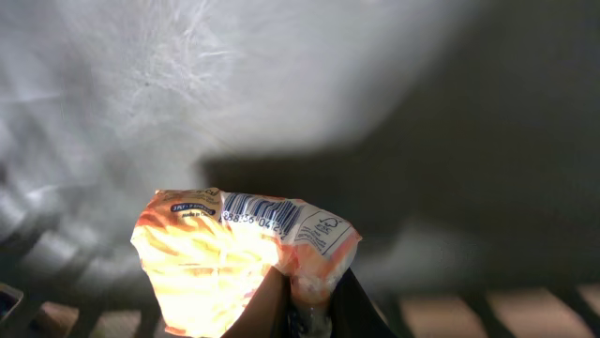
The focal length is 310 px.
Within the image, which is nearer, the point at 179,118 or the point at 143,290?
the point at 179,118

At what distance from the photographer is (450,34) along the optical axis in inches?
3.55

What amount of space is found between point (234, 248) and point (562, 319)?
0.134 metres

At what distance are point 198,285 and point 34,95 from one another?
0.091m

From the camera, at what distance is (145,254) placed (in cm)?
9.7

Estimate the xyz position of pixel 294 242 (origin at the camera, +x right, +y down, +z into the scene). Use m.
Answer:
(-0.002, 0.018, 0.077)

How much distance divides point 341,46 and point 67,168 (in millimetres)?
119

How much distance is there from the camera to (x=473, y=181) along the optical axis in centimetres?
11.5

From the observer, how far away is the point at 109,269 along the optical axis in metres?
0.147

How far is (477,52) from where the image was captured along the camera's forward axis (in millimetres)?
92

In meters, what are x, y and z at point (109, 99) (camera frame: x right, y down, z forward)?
(-0.069, -0.025, 0.108)

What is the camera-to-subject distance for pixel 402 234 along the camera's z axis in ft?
0.425

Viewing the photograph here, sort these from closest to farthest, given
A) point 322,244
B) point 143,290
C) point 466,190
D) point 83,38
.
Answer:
point 322,244 < point 83,38 < point 466,190 < point 143,290

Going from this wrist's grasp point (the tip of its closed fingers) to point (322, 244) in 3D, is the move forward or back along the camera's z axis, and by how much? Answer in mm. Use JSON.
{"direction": "back", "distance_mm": 20}

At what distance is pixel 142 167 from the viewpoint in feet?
0.397

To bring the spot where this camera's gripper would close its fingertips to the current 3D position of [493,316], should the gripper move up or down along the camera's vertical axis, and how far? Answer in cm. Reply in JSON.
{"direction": "down", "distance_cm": 2.8}

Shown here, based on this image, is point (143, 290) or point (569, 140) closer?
point (569, 140)

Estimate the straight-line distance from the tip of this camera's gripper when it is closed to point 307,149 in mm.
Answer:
45

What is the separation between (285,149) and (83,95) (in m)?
0.074

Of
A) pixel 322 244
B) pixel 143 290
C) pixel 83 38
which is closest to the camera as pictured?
pixel 322 244

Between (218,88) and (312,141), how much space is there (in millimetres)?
37

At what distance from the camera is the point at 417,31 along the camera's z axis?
0.297 ft

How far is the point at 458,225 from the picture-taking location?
126mm

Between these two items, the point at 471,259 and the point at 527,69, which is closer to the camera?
the point at 527,69

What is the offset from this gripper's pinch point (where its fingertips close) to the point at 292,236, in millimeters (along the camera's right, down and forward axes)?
(-1, -17, -17)

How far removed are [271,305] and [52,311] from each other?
13.7 centimetres

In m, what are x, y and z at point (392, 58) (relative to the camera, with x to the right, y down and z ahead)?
(0.028, -0.035, 0.095)
